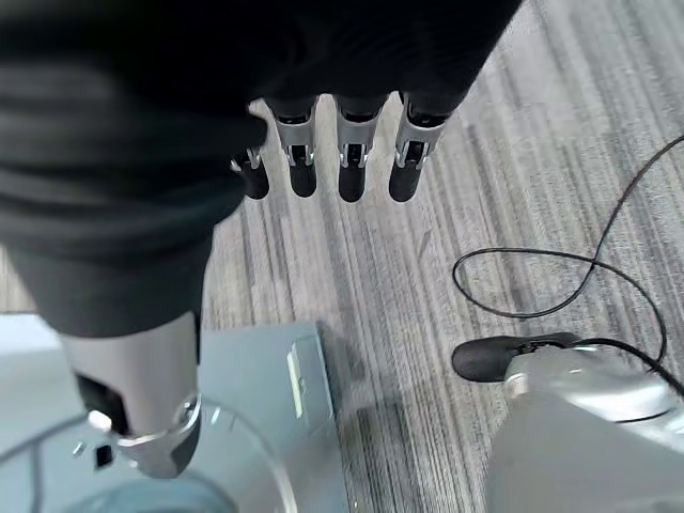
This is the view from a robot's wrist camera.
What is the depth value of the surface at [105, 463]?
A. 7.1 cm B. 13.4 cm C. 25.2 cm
C.
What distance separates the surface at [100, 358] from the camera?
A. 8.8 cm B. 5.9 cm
B.
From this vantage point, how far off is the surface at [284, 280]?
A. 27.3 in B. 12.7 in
A.
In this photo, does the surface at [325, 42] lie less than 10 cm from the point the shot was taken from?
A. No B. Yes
B.
